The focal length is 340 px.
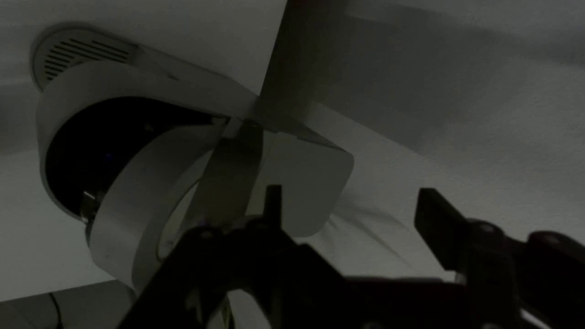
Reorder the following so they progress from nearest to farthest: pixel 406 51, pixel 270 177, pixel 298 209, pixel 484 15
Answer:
pixel 270 177
pixel 298 209
pixel 484 15
pixel 406 51

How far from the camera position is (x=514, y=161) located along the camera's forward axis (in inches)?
18.67

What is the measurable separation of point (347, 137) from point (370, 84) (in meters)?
0.117

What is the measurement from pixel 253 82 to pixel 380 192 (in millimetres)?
314

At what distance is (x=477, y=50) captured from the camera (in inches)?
21.09

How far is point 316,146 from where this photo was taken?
1.096ft

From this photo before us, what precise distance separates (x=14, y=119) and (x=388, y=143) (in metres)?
0.575

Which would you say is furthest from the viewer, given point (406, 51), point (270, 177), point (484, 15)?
point (406, 51)

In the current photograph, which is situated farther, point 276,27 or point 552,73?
point 276,27

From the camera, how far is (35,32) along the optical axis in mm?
402

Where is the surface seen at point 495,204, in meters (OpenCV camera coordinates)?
(0.296, 0.057, 0.491)

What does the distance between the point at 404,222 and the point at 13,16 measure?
2.043 ft

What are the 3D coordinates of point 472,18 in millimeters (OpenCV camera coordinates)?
(294, -242, 550)

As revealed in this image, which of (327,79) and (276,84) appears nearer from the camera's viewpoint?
(327,79)

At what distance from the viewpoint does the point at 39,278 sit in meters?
0.553

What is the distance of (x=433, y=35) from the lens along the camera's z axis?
0.600m

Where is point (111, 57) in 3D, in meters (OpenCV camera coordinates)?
(-0.236, -0.141, 0.437)

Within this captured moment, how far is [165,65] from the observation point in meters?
0.412

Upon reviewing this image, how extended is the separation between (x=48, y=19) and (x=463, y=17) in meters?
0.604

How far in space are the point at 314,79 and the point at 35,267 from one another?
652 millimetres

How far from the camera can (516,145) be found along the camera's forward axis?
0.475 m

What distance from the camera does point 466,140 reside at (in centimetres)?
52.6

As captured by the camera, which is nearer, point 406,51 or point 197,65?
point 197,65
